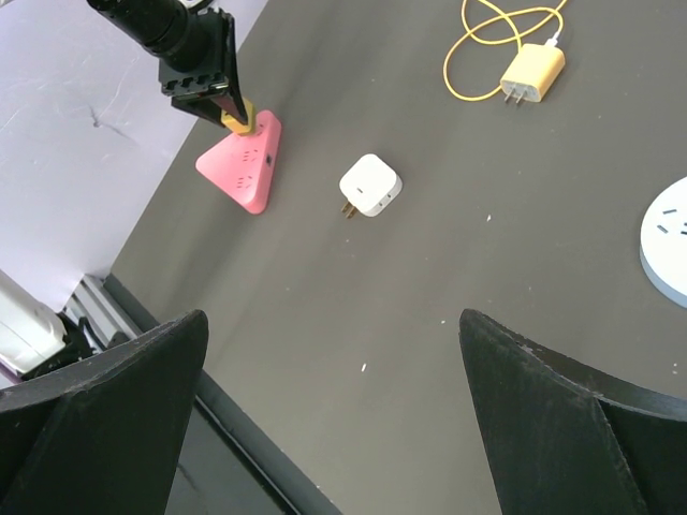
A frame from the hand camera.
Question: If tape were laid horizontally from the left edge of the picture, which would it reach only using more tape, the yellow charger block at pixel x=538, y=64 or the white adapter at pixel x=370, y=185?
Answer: the yellow charger block

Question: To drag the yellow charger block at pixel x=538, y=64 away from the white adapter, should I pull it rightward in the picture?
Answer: yes

